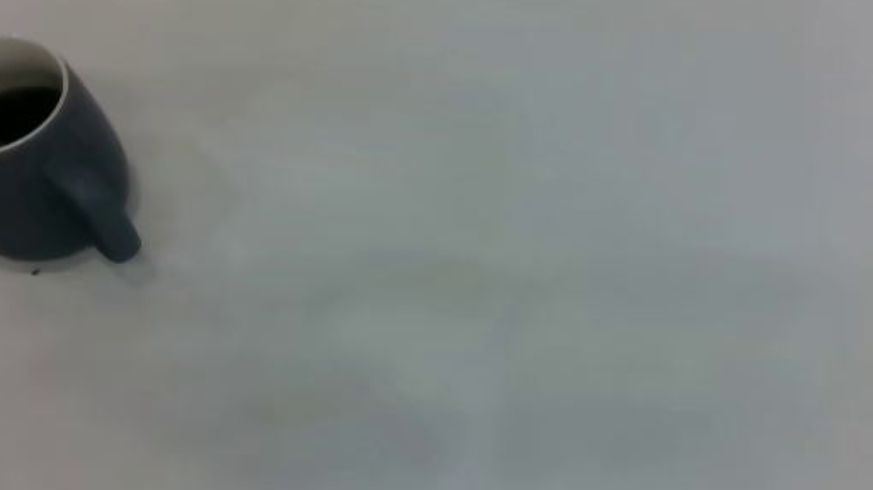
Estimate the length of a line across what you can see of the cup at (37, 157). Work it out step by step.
Actual size: about 11.0 cm
Edge pixels: (37, 45), (37, 261)
Apparent size = 261 - 45 = 216 px
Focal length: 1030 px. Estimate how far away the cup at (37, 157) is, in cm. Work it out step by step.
Depth = focal length * actual size / apparent size = 1030 * 11.0 / 216 = 52.5 cm
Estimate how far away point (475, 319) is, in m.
0.544
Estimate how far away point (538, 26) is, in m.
0.650
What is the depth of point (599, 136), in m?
0.607
